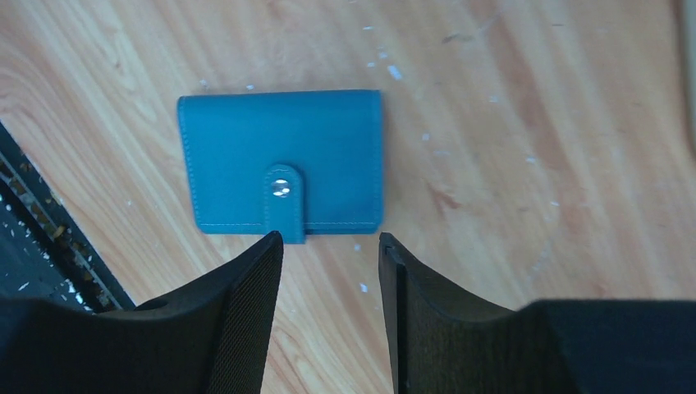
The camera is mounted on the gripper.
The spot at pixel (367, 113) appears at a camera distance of 177 mm.
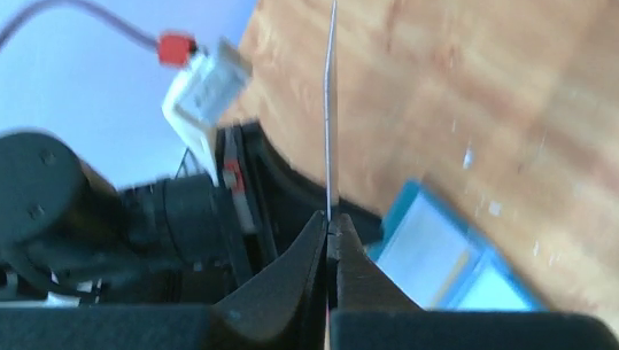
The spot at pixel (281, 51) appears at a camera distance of 598 mm.
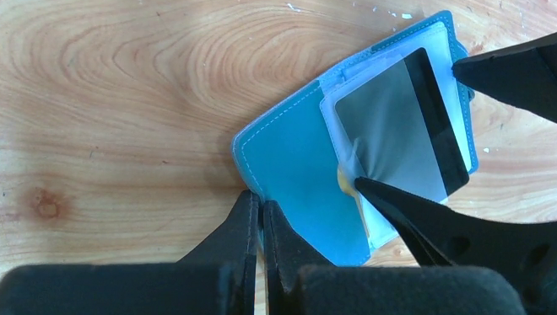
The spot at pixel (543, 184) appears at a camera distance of 331 mm.
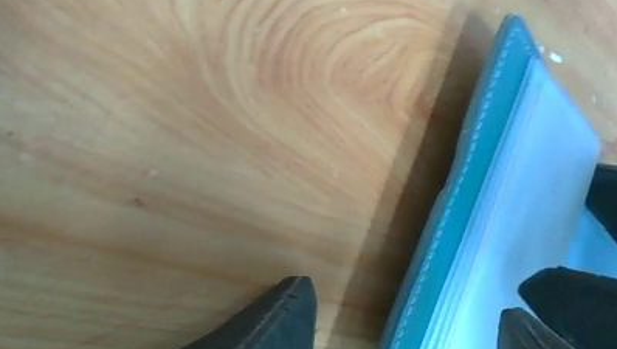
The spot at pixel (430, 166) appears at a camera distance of 181 mm.
